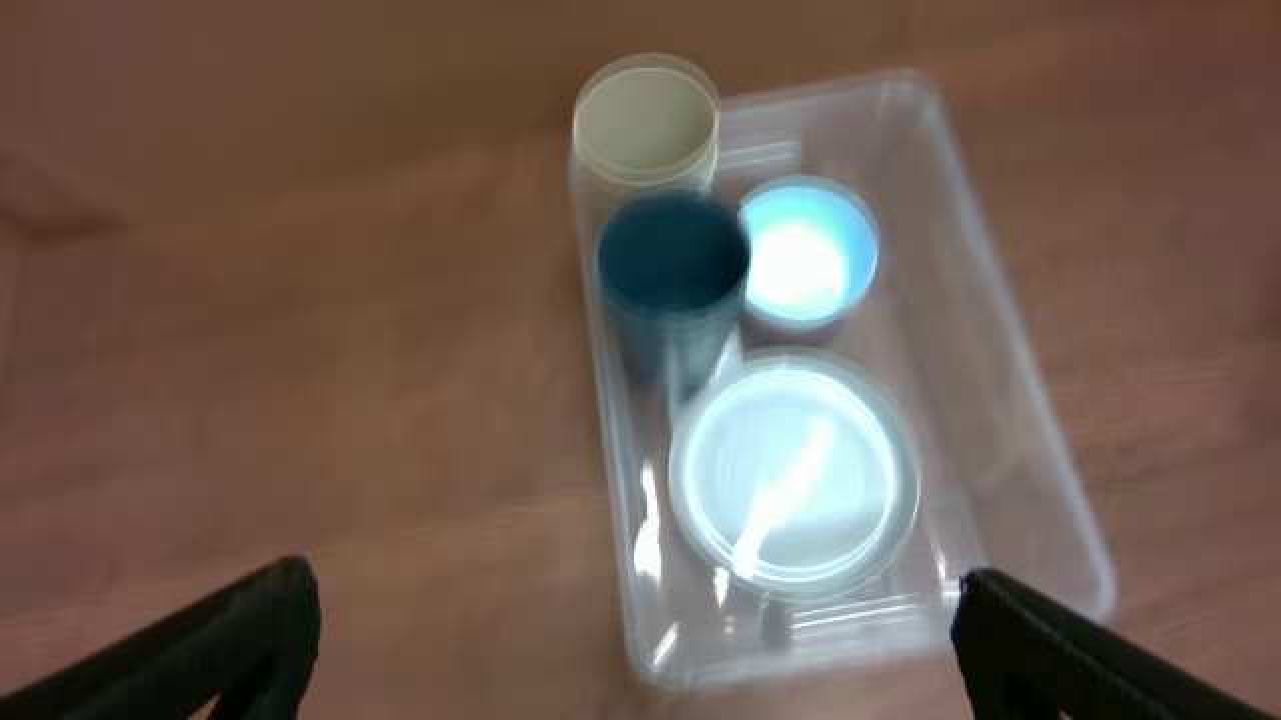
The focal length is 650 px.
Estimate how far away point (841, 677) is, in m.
0.474
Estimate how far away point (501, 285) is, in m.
0.612
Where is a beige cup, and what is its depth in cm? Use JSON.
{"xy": [647, 119], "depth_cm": 43.7}
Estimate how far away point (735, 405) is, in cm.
53.1
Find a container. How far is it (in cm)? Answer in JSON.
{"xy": [931, 337], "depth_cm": 54.4}
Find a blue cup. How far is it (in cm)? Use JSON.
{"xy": [673, 253], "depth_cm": 41.2}
